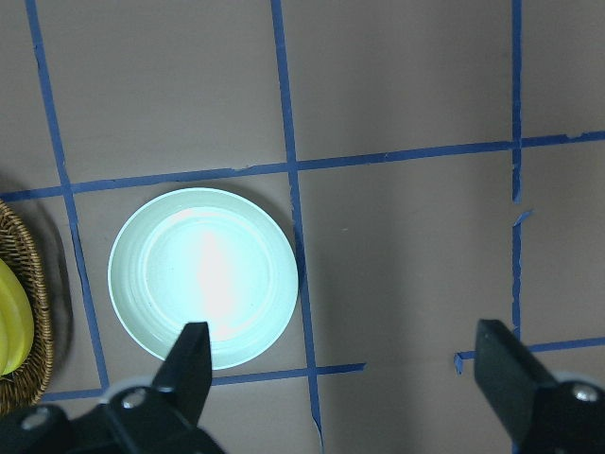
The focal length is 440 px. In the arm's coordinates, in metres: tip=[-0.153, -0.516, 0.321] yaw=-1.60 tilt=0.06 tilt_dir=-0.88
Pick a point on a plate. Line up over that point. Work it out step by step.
Plate: at (198, 255)
Spot straight below the gripper: (314, 212)
Gap right in the picture ~ -0.125 m
Gap up in the picture ~ -0.045 m
Picture right, in the arm's axes = (cos(yaw), sin(yaw)) = (cos(-1.60), sin(-1.60)) = (-0.029, -1.000)
Picture up, in the arm's axes = (-sin(yaw), cos(yaw)) = (1.000, -0.029)
Move = gap right * picture right + gap up * picture up = -0.125 * (-0.029, -1.000) + (-0.045) * (1.000, -0.029) = (-0.041, 0.126) m
Goal = tip + move = (-0.153, -0.516) + (-0.041, 0.126) = (-0.194, -0.390) m
Distance to move = sqrt((-0.041)**2 + 0.126**2) = 0.133 m
Lined up already (within 0.02 m)? 0.133 >= 0.02, so no
